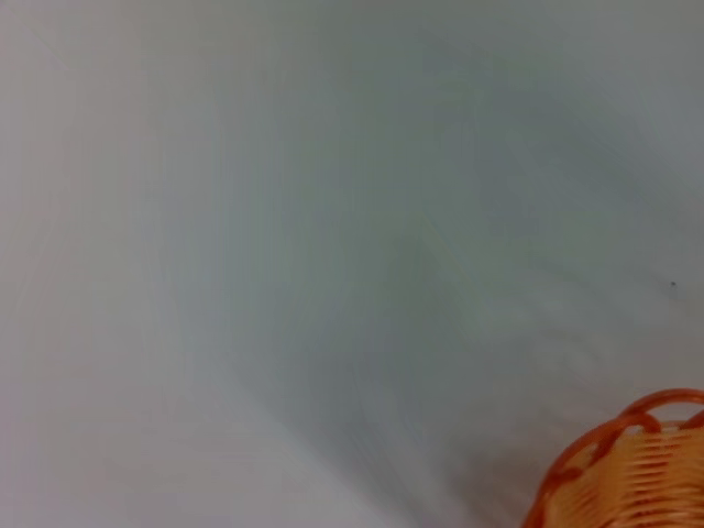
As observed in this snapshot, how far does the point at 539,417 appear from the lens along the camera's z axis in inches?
9.14

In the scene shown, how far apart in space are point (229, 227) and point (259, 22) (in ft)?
0.290

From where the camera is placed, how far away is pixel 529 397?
0.767 feet

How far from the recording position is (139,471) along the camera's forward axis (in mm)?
232

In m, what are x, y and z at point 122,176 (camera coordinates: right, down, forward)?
(-0.085, -0.035, 0.258)

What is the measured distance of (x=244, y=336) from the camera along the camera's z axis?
0.782ft

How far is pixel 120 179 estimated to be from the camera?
0.258 m

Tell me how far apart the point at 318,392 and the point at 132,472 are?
69 mm

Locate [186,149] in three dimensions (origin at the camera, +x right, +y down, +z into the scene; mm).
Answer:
(-61, -45, 259)

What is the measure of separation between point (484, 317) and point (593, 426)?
5.1cm

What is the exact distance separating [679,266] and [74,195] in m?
0.227

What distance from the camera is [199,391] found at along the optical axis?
236 millimetres

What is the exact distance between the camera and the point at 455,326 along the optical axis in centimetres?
24.0

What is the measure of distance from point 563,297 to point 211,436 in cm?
13.4

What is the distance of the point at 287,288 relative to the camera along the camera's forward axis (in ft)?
0.795

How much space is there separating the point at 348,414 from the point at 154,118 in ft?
0.447

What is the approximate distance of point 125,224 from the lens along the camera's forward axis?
0.253 meters

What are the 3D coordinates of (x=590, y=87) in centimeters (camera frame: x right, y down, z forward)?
(9.7, -7.1, 26.7)
